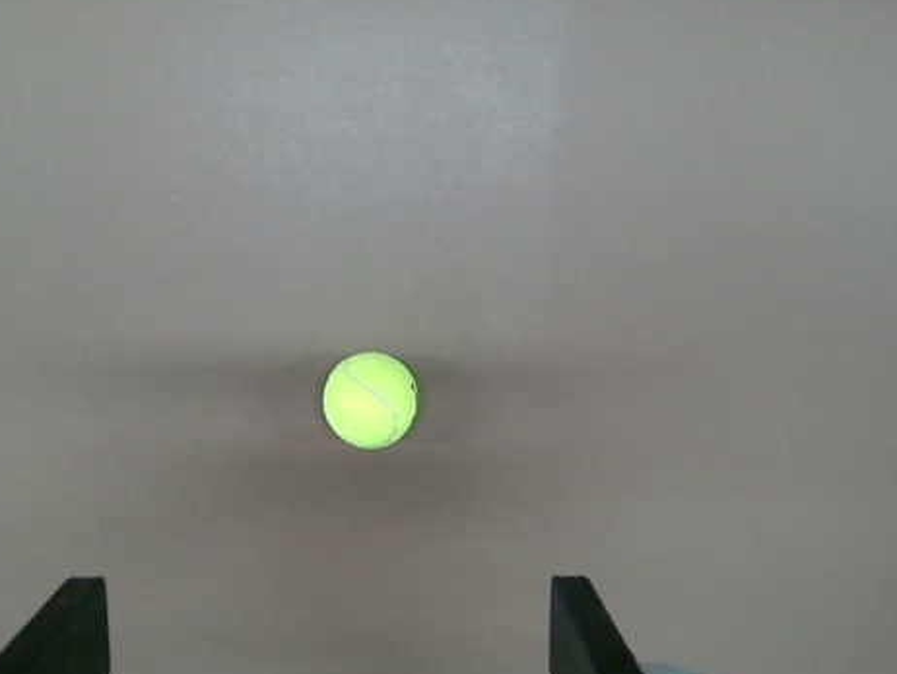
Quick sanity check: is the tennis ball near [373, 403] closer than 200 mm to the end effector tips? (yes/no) No
